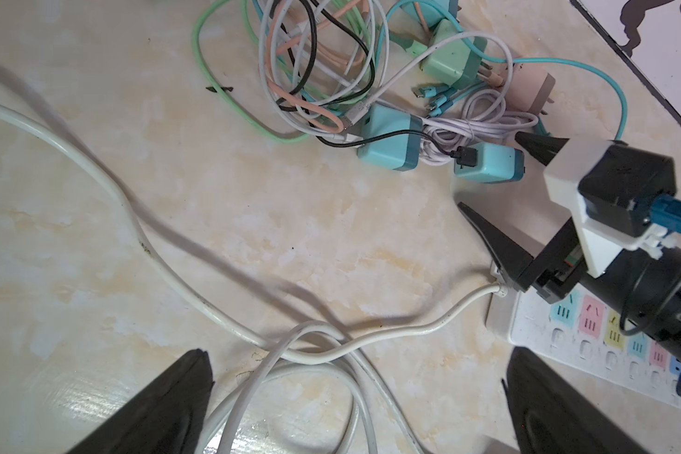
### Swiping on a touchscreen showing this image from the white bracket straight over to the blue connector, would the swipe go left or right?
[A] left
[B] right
[B] right

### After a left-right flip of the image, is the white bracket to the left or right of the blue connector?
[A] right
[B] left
[A] right

